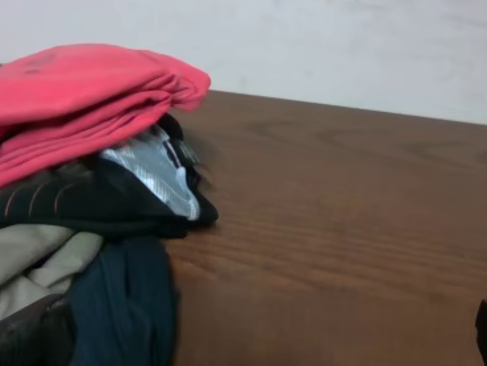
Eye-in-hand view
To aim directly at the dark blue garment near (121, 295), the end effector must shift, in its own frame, down.
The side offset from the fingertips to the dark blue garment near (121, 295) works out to 9.1 centimetres to the left.
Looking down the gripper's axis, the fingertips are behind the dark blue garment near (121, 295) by 11.9 centimetres.
